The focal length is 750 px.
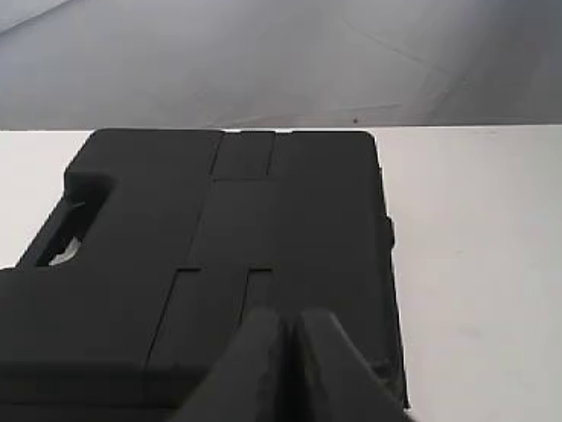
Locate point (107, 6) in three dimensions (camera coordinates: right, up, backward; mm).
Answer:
(-215, 253, -927)

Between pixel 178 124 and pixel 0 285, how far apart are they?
636 millimetres

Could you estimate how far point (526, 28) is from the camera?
3.106 ft

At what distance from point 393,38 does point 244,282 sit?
2.101 ft

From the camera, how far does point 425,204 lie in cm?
57.3

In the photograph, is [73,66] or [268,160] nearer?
[268,160]

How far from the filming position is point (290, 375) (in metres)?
0.10

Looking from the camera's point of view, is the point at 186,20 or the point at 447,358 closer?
the point at 447,358

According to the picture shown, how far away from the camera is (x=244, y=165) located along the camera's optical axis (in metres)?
0.51

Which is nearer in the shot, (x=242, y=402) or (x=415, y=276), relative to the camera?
(x=242, y=402)

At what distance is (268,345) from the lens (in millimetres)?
103

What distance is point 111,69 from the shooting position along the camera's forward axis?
96.8cm

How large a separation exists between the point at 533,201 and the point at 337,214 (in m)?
0.20

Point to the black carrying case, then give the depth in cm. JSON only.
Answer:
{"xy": [175, 271], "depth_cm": 39.6}

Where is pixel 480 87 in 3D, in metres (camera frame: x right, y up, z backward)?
(0.262, 0.162, -0.984)

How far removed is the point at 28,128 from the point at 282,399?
3.228 ft

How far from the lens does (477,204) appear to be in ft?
1.88

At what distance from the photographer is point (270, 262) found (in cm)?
40.3
